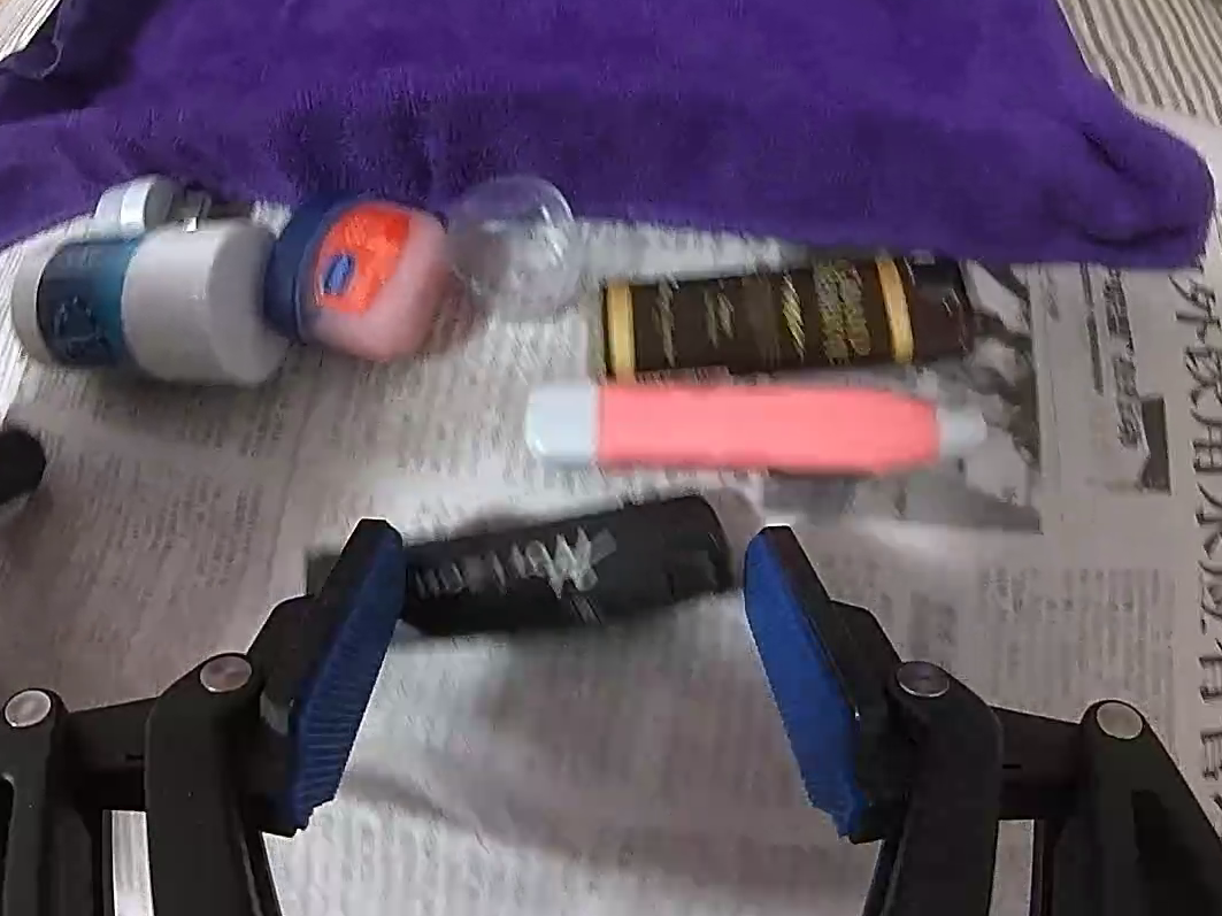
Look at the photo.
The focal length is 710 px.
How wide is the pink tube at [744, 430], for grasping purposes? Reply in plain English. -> 16 millimetres, roughly.
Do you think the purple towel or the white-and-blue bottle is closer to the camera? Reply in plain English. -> The white-and-blue bottle is closer.
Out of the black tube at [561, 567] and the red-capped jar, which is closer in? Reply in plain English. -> Should be the black tube.
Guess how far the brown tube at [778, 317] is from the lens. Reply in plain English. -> The brown tube at [778, 317] sits about 133 millimetres away.
